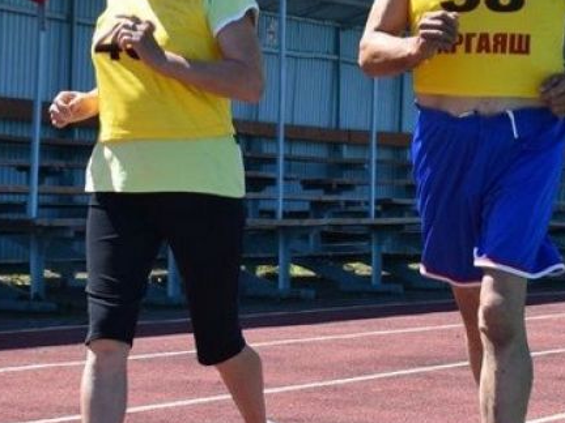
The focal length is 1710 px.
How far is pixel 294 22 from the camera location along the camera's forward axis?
83.2 ft

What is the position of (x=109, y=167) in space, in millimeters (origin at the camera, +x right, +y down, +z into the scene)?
(-543, -138, 5409)

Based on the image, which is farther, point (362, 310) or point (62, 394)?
point (362, 310)

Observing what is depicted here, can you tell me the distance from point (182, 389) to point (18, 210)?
962 centimetres

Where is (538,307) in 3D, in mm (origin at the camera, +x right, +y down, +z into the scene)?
(2726, 1025, 18188)

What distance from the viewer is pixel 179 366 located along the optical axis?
10.8 m

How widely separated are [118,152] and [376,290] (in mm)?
14608

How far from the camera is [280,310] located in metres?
16.9

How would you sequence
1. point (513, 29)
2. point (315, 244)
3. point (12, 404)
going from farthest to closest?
point (315, 244)
point (12, 404)
point (513, 29)

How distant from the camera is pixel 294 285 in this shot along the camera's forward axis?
70.6 ft

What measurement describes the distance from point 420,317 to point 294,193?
7.26 m

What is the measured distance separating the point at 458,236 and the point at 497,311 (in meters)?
0.30

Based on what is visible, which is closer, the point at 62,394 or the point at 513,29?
the point at 513,29

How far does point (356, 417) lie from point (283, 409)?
47 cm

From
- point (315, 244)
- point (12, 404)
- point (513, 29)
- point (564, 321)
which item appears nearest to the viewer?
point (513, 29)

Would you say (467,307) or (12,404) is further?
(12,404)

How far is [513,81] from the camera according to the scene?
5.31 meters

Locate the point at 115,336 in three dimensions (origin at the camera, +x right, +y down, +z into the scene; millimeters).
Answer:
(-511, 383, 5285)

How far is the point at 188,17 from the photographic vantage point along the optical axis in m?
5.35

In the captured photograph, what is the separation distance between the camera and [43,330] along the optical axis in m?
13.7

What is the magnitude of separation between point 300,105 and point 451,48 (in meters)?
20.6

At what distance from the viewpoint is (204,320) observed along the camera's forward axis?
5.47 meters

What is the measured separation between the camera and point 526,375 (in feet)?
17.6
